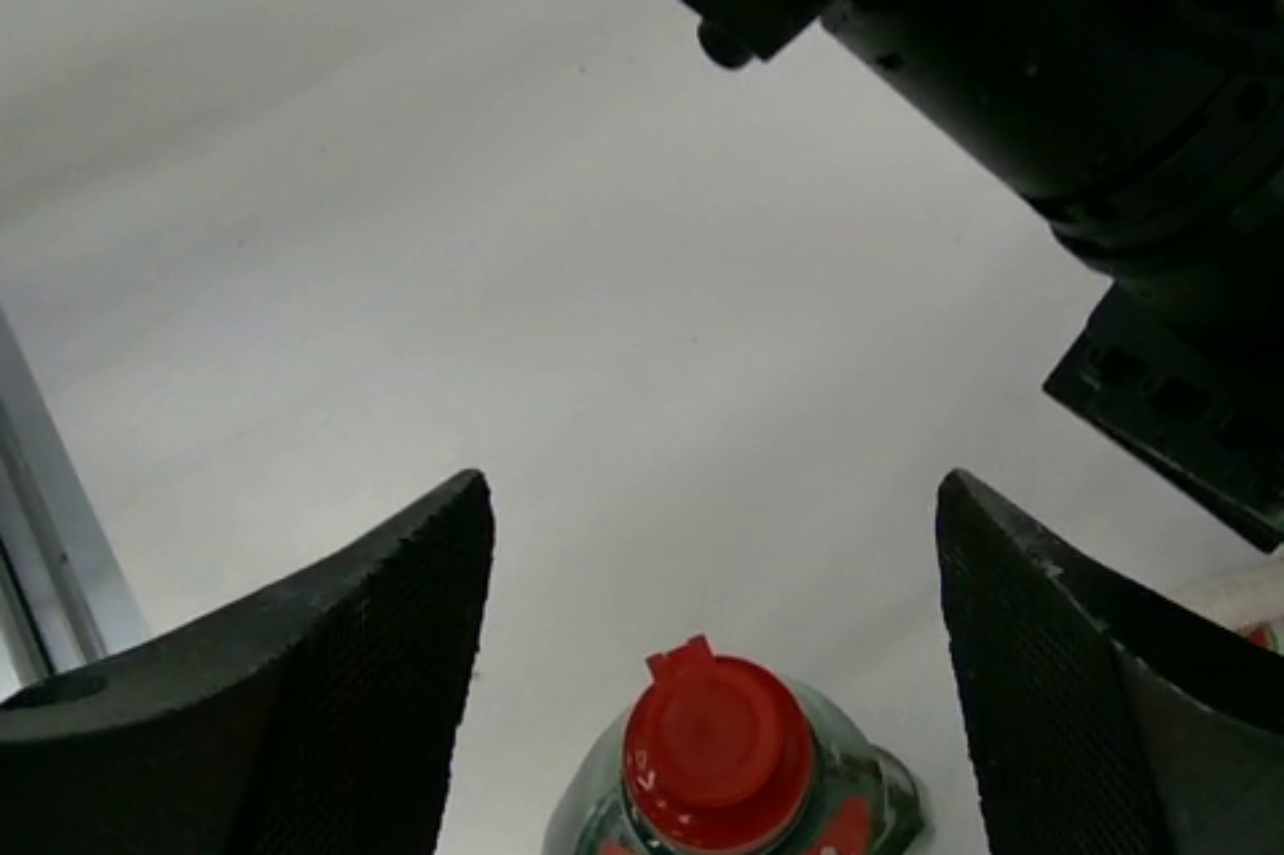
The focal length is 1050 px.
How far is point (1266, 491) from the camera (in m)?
0.20
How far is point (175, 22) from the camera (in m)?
0.55
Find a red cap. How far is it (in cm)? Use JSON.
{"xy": [717, 738], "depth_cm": 16.5}
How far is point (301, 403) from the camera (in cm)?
42.1
